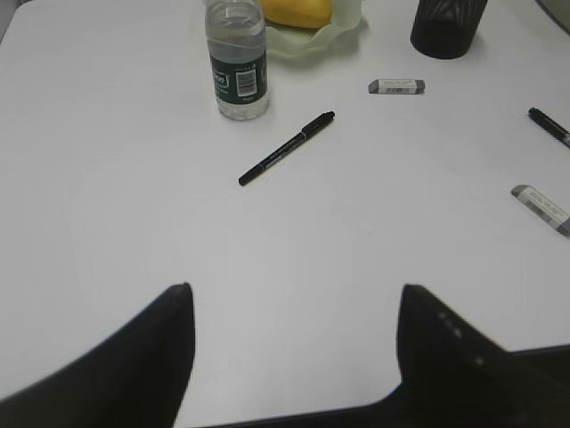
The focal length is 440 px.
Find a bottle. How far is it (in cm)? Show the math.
Pixel: (234, 21)
Edges: (211, 61), (266, 58)
Span in pixels = √((266 - 211)² + (61 - 58)²) = 55 px
True span ≈ 5.6 cm
Distance = focal length · true span / span in pixels = 440 · 5.6 / 55 = 44.8 cm
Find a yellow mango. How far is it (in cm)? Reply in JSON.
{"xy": [305, 13], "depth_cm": 57.1}
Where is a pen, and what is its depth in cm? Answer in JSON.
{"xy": [312, 129], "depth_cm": 47.9}
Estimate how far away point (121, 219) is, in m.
0.419
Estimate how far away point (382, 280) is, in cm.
38.4
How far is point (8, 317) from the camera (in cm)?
36.2
